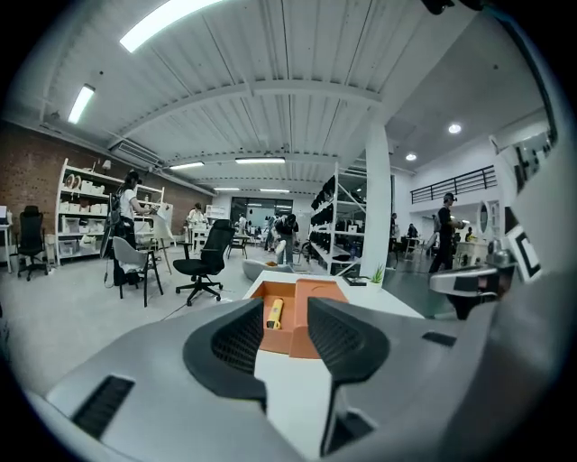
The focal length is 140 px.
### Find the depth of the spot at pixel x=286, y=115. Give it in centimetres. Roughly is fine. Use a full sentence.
The distance from the camera to the spot at pixel x=286, y=115 is 197 cm.

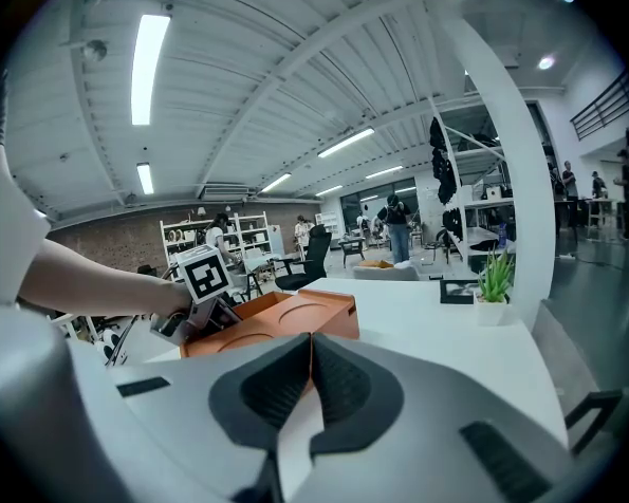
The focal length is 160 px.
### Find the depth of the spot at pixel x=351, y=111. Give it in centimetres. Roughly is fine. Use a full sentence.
The distance from the camera to the spot at pixel x=351, y=111 is 225 cm.

